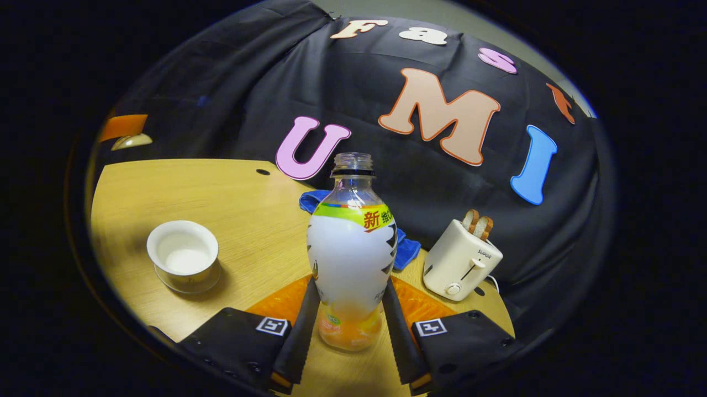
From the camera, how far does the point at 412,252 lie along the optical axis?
46.4 cm

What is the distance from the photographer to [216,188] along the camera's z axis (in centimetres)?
40.6

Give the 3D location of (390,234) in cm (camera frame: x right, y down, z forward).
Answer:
(2.1, 2.1, 10.3)

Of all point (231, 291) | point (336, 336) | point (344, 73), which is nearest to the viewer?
point (336, 336)

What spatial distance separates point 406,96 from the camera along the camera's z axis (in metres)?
0.496

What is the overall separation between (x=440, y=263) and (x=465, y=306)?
161 millimetres

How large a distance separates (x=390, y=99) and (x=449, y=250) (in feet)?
1.887

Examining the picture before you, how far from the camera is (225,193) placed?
40.5 cm

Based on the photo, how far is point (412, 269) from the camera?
1.353 feet

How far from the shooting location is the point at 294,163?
709mm

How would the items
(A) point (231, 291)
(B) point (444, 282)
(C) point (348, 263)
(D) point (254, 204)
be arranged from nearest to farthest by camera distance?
(C) point (348, 263) → (A) point (231, 291) → (B) point (444, 282) → (D) point (254, 204)

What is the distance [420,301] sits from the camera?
0.091 metres

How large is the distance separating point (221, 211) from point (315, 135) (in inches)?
20.30

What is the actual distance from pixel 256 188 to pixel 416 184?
1.721 ft

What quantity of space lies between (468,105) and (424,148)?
0.255m

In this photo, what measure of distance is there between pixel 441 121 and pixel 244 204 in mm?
648

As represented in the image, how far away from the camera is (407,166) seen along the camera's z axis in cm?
55.1

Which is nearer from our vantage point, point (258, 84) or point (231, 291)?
point (231, 291)

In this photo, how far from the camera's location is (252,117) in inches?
27.72

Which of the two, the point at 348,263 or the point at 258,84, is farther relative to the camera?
the point at 258,84

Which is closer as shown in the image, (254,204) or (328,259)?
(328,259)

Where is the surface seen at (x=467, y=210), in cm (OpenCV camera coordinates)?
(36.2, 2.7, 48.7)

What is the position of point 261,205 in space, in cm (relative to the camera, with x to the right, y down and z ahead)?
(-24.3, 0.9, 41.6)
